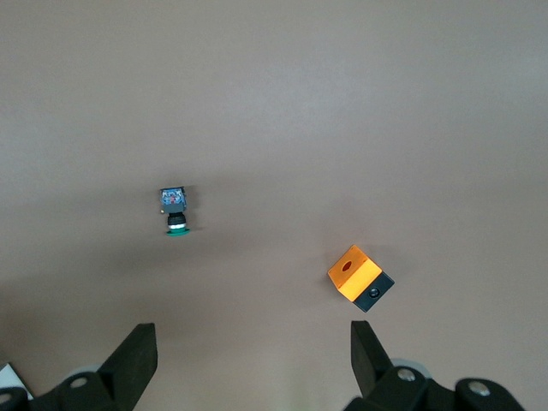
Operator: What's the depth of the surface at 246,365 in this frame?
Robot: 63.3 cm
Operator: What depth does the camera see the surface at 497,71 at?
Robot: 55.8 cm
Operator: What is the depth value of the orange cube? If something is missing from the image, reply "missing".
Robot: 53.1 cm
